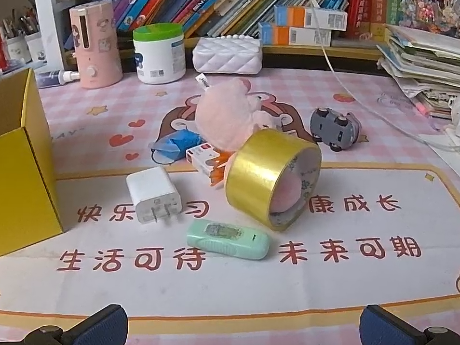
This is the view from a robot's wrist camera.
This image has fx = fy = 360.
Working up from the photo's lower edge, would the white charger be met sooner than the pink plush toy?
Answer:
Yes
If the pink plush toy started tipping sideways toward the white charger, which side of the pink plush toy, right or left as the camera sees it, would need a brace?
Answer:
Left
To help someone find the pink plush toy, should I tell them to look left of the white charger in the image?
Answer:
No
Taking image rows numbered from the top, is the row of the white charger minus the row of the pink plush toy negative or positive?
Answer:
Positive
